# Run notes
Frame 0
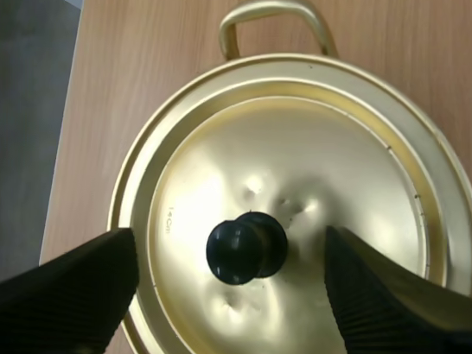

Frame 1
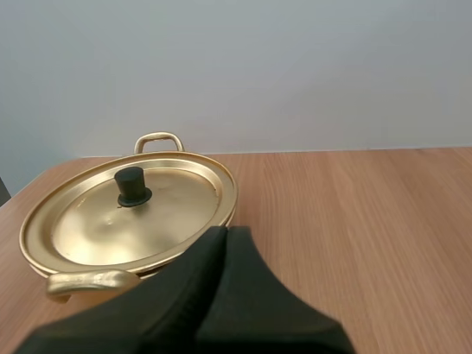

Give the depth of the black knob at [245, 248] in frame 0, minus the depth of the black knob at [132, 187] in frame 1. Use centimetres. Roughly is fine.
-14 centimetres
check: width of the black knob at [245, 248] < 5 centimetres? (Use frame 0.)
Yep
